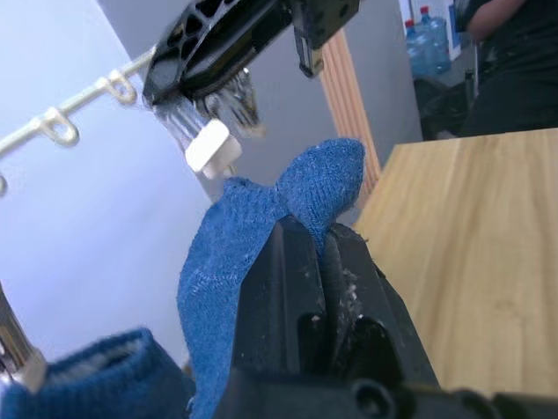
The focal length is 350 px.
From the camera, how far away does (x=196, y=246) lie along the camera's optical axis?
13.7 centimetres

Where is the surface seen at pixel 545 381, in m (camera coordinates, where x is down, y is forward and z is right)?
(0.115, 0.227, 0.177)

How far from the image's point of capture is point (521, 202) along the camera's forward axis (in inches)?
14.02

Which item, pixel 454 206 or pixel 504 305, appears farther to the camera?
pixel 454 206

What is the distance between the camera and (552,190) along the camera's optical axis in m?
0.354

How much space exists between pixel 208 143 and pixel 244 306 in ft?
0.311

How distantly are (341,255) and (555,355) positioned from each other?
0.851 feet

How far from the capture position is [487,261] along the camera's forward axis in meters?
0.317

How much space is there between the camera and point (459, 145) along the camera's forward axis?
47.0 cm

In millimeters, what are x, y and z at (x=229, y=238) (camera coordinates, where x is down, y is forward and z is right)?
(10, 123, -18)

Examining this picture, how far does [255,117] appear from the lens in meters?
0.174

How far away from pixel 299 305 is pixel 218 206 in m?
0.080

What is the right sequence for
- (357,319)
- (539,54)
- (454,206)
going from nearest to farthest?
(357,319) < (454,206) < (539,54)

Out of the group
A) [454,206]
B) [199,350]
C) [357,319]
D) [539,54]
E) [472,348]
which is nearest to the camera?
[357,319]

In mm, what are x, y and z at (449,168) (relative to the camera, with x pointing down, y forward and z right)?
(-53, 443, 219)

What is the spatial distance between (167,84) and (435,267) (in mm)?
297

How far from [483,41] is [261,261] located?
3.663ft

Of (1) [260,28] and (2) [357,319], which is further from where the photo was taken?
(1) [260,28]

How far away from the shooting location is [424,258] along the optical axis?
0.347 metres

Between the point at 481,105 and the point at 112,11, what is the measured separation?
91.8 cm

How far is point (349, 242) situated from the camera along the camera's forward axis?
3.12 inches

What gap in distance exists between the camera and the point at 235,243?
119 millimetres

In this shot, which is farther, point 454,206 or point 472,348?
point 454,206
